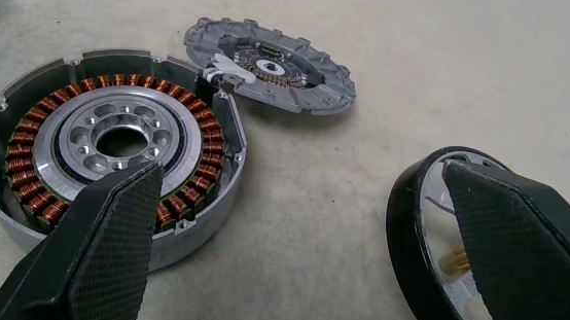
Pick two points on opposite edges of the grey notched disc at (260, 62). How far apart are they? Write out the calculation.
Physical size ≈ 8.9 cm
Endpoints: (185, 36), (356, 96)
Size in pixels = √((356 − 185)² + (96 − 36)²) = 181 px
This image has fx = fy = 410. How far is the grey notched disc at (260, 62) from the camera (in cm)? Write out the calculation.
Distance = focal length × physical size ÷ size in pixels = 410 × 8.9 ÷ 181 = 20.2 cm
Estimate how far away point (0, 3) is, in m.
0.224
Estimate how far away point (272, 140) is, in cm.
19.4
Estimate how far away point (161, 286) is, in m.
0.140
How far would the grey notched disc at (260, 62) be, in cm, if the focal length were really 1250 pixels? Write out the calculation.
Distance = focal length × physical size ÷ size in pixels = 1250 × 8.9 ÷ 181 = 61.5 cm
